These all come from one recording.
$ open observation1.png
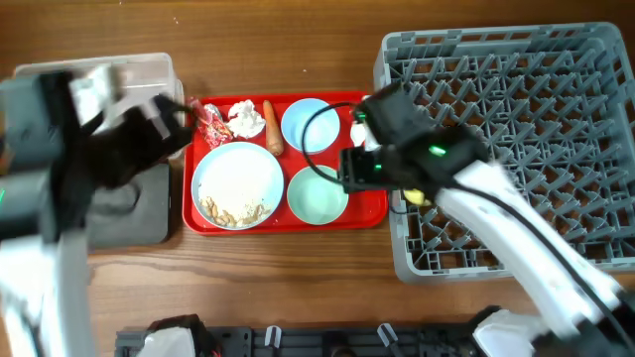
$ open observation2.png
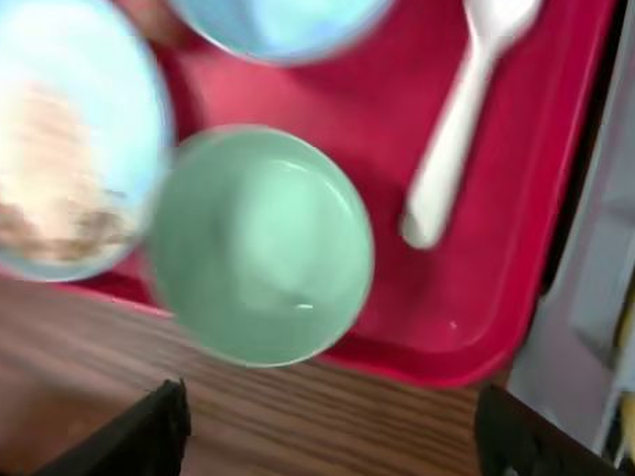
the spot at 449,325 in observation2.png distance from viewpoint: 25.0 centimetres
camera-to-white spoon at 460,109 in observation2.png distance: 22.6 centimetres
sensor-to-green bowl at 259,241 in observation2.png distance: 26.8 centimetres
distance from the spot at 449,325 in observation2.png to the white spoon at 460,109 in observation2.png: 11.6 centimetres
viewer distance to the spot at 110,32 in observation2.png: 26.8 centimetres
